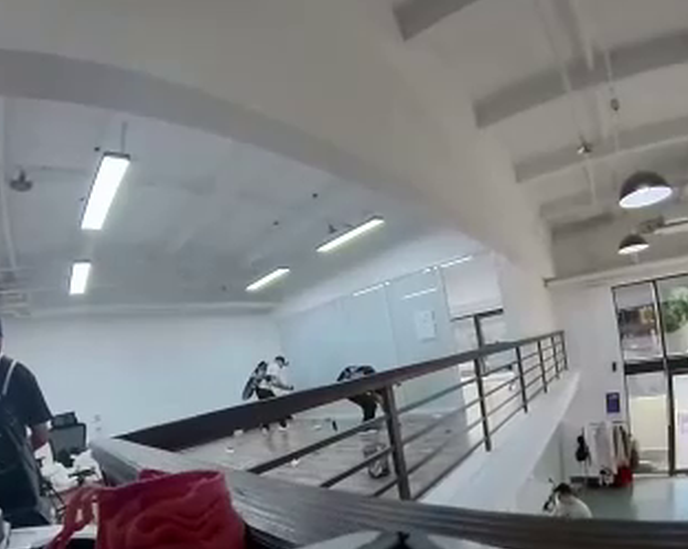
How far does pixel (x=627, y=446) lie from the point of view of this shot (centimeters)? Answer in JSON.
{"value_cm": 446}
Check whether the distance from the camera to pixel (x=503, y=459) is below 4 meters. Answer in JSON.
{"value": true}
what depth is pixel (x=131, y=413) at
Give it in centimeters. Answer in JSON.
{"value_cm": 511}
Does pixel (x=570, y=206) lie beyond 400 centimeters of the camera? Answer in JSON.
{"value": true}
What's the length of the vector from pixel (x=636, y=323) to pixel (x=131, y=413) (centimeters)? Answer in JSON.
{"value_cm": 976}
